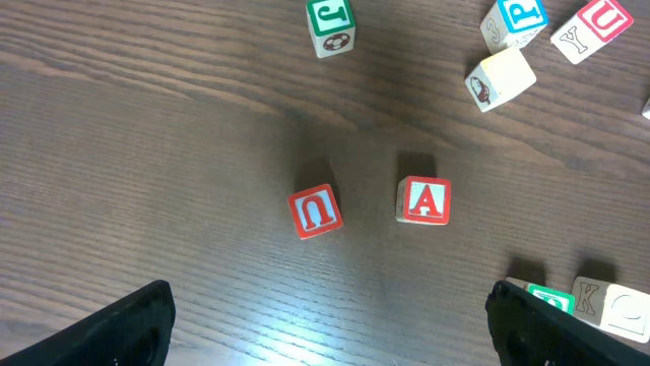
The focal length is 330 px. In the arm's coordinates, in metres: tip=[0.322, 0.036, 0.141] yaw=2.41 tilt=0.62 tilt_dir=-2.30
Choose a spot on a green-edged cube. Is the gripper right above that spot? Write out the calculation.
Green-edged cube: pixel (559, 296)
Where the gripper would land: (327, 262)
Error right in the image ~ 0.148 m
Error up in the image ~ -0.019 m
Image right, in the arm's axes = (cos(yaw), sin(yaw)) = (cos(2.41), sin(2.41)) = (-0.744, 0.668)
Image up, in the arm's axes = (-sin(yaw), cos(yaw)) = (-0.668, -0.744)
Move = error right * image right + error up * image up = 0.148 * (-0.744, 0.668) + (-0.019) * (-0.668, -0.744) = (-0.097, 0.113) m
Goal = tip + move = (0.322, 0.036) + (-0.097, 0.113) = (0.225, 0.149) m
Distance to move = sqrt((-0.097)**2 + 0.113**2) = 0.149 m
Lined up (within 0.02 m)? 0.149 >= 0.02, so no
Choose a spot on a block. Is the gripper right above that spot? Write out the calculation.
Block: pixel (330, 19)
Where the gripper would land: (327, 262)
Error right in the image ~ 0.001 m
Error up in the image ~ 0.172 m
Image right, in the arm's axes = (cos(yaw), sin(yaw)) = (cos(2.41), sin(2.41)) = (-0.744, 0.668)
Image up, in the arm's axes = (-sin(yaw), cos(yaw)) = (-0.668, -0.744)
Move = error right * image right + error up * image up = 0.001 * (-0.744, 0.668) + 0.172 * (-0.668, -0.744) = (-0.116, -0.127) m
Goal = tip + move = (0.322, 0.036) + (-0.116, -0.127) = (0.206, -0.091) m
Distance to move = sqrt((-0.116)**2 + (-0.127)**2) = 0.172 m
Lined up (within 0.02 m)? 0.172 >= 0.02, so no
